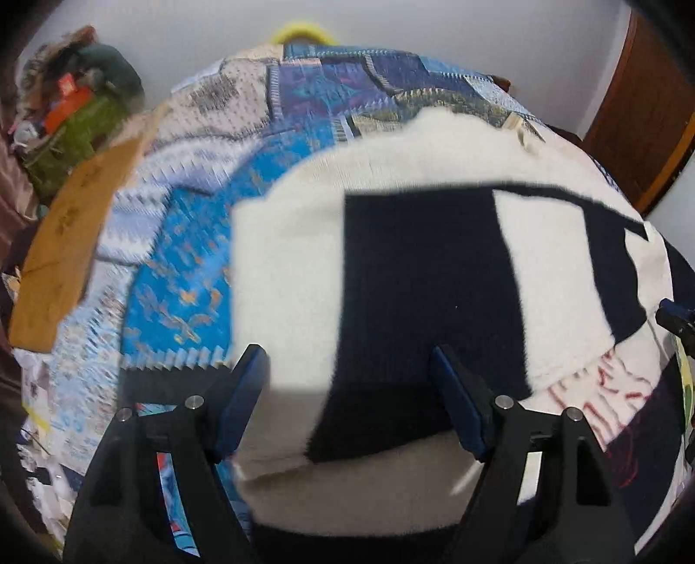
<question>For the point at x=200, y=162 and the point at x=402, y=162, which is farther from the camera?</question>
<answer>the point at x=200, y=162</answer>
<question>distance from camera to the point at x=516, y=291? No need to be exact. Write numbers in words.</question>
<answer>thirteen centimetres</answer>
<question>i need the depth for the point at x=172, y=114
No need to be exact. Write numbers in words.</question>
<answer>thirty-five centimetres</answer>
